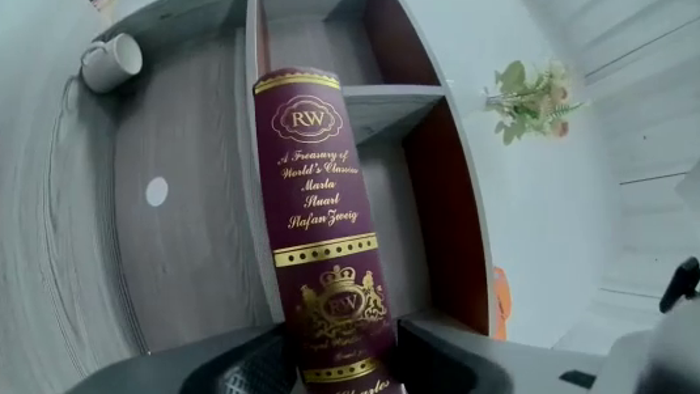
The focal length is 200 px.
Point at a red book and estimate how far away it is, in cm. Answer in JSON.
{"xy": [321, 233], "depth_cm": 7.6}
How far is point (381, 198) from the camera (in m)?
0.32
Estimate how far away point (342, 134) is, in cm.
8.6
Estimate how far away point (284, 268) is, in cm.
7.6
